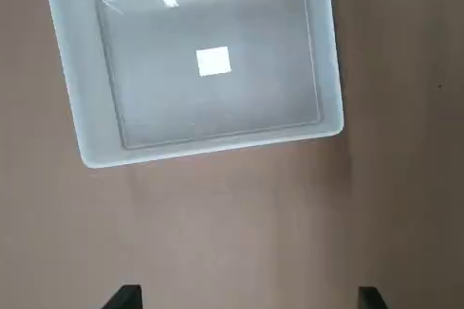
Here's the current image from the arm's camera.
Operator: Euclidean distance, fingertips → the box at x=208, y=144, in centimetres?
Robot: 34.5 centimetres.
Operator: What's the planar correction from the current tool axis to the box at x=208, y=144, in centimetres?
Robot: 8.1 centimetres left; 4.6 centimetres up.
